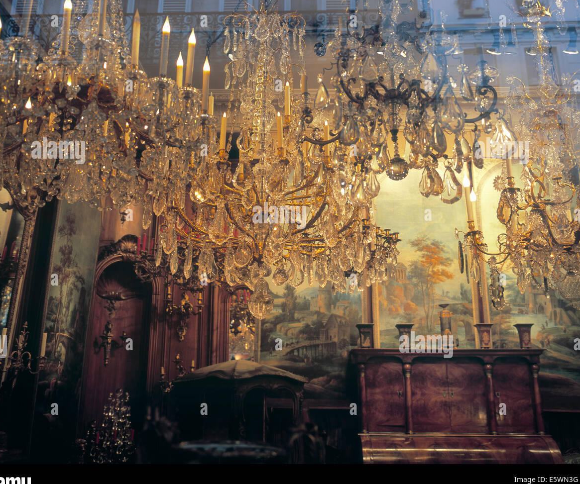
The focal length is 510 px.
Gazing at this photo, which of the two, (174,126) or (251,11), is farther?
(251,11)

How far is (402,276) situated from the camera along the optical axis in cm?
563

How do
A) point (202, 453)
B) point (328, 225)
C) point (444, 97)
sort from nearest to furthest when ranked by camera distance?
1. point (444, 97)
2. point (328, 225)
3. point (202, 453)

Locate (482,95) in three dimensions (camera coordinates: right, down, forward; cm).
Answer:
(103, -79, 277)

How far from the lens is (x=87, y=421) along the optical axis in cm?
491

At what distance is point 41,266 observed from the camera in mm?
4495

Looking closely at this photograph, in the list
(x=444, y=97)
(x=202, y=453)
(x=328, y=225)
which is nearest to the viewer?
(x=444, y=97)

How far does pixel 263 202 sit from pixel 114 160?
0.95 meters

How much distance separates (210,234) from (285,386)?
2.33 metres

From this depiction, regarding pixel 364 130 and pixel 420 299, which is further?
pixel 420 299

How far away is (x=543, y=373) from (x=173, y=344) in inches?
151

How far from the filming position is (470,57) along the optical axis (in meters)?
5.29

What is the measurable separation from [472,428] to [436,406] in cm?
39

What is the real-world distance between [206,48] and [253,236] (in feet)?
8.97

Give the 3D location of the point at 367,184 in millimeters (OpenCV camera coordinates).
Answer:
(476, -351, 3137)

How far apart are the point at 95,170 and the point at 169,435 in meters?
3.06

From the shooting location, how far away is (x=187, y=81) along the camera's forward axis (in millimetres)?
3108

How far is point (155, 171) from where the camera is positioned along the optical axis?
308cm

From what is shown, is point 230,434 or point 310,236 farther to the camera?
point 230,434

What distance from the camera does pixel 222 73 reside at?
18.4 ft

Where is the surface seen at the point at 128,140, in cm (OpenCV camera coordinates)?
(-98, -62, 308)

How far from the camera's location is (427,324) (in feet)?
17.9

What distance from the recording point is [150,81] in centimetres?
293
